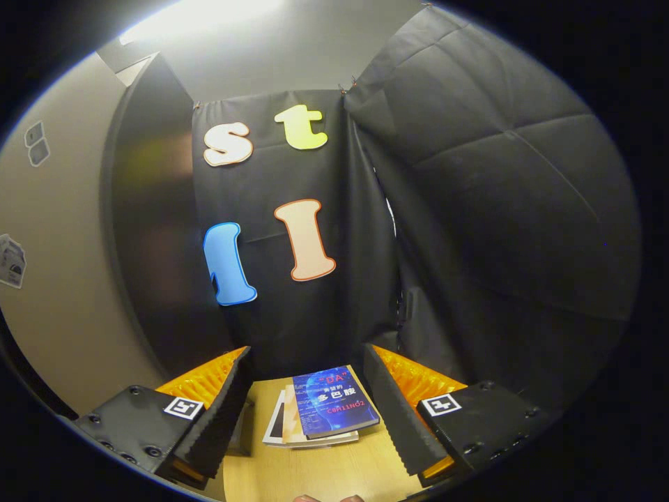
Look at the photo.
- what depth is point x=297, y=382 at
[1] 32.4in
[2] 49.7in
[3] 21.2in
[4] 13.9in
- 3
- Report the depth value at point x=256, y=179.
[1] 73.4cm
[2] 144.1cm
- 1
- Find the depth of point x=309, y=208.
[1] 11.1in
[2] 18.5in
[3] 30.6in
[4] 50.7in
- 3
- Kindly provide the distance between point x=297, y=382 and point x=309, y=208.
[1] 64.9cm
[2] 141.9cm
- 1
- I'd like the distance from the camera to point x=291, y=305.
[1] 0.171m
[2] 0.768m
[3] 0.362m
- 2
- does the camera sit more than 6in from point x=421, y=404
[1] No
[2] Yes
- 1
